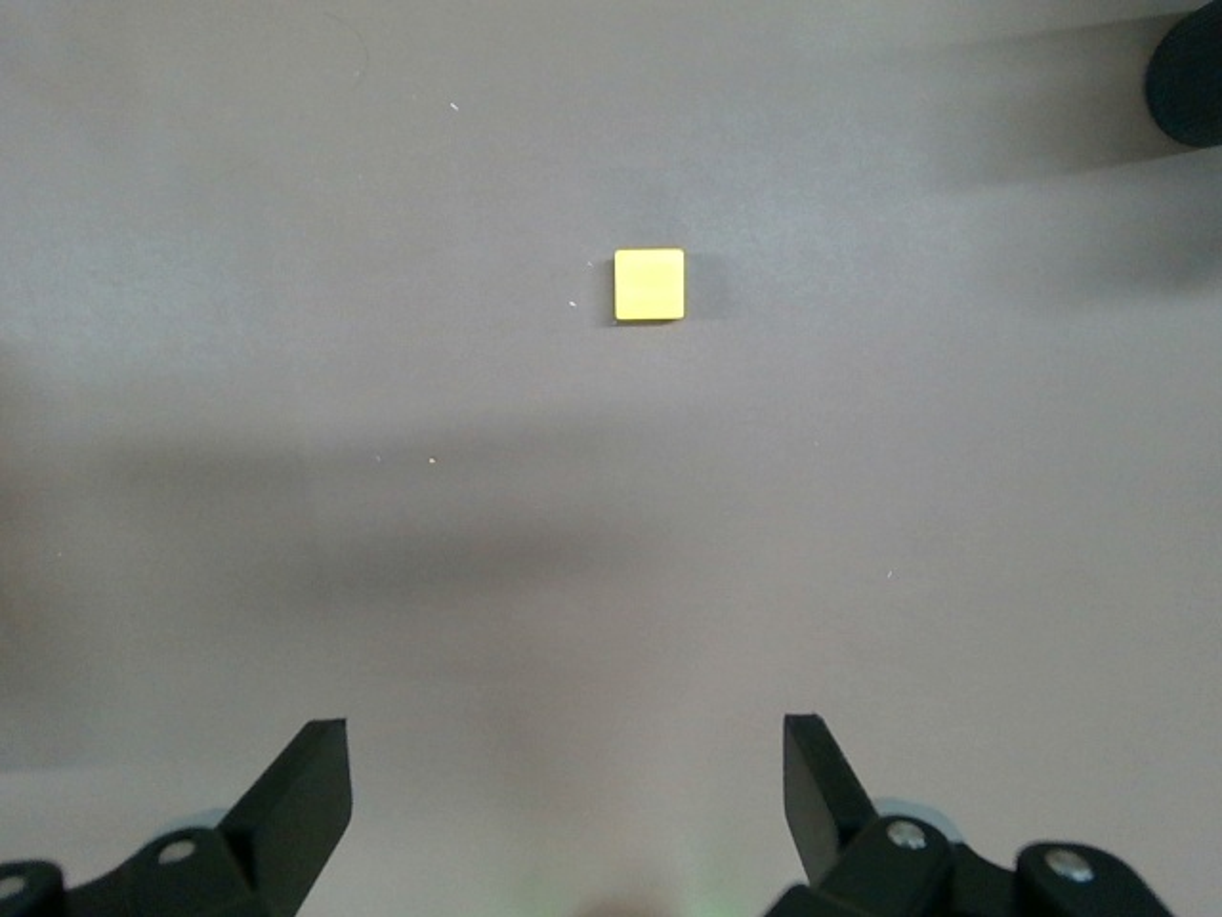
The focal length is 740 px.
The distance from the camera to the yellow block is 0.536 metres.
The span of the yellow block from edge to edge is 0.049 metres.
